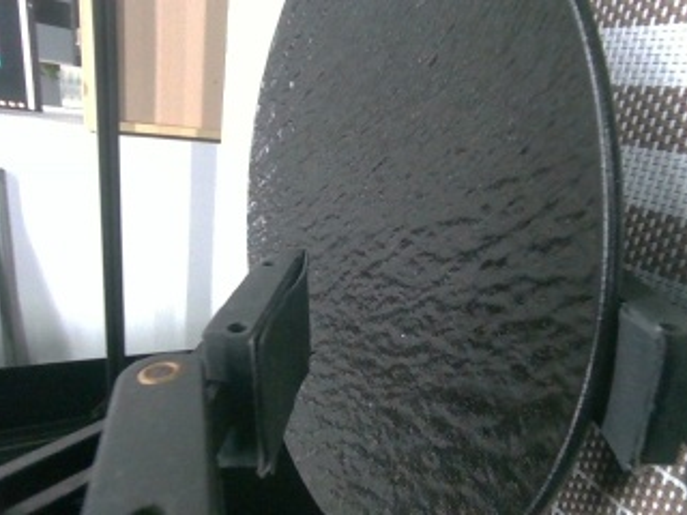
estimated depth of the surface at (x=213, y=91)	134.0cm
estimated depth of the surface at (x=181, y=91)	130.5cm
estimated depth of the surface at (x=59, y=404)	120.6cm
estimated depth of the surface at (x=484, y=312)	11.0cm
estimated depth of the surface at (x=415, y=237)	13.5cm
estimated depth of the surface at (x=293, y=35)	19.6cm
